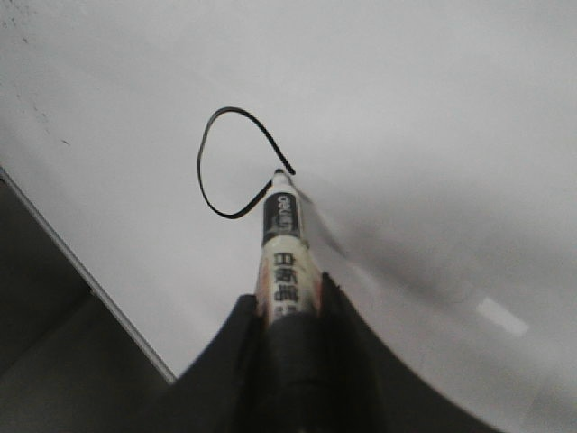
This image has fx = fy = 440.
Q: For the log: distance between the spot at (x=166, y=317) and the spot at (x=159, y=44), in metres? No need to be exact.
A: 0.22
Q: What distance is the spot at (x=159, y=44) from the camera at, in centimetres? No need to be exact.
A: 22
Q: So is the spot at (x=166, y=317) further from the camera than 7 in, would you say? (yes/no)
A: yes
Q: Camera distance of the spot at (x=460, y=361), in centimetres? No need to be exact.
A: 16
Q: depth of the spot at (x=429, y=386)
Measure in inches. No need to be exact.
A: 3
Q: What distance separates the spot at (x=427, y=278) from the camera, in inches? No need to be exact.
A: 6
